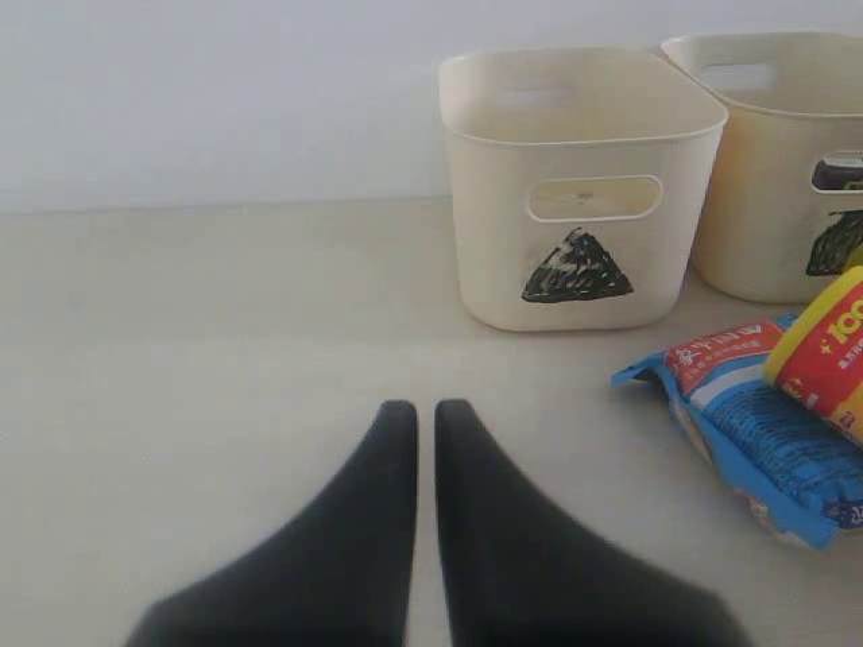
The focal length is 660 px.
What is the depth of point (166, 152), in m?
0.653
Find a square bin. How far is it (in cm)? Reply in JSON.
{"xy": [784, 162], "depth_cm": 41.3}
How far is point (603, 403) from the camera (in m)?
0.402
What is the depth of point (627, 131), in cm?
57.0
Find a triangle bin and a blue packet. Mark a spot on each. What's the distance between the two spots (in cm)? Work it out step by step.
Triangle bin: at (580, 175), depth ≈ 38.3 cm
Blue packet: at (769, 430), depth ≈ 30.8 cm
Offset across the image ≈ 14.8 cm
Depth offset = 38.3 − 30.8 = 7.5 cm
Distance = √(offset across the image² + depth offset²) = √(14.8² + 7.5²) = 16.6 cm
